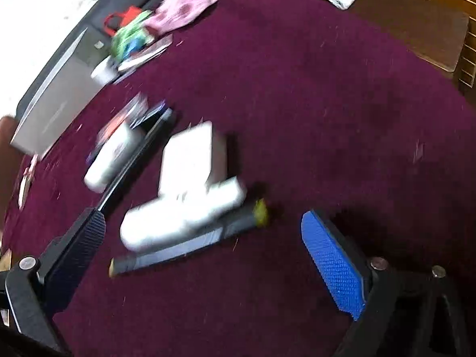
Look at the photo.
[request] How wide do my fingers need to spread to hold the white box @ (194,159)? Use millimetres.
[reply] approx. 51 millimetres
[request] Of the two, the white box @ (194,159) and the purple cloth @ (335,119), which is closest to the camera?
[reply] the purple cloth
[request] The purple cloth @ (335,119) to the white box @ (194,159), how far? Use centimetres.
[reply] approx. 10.0 centimetres
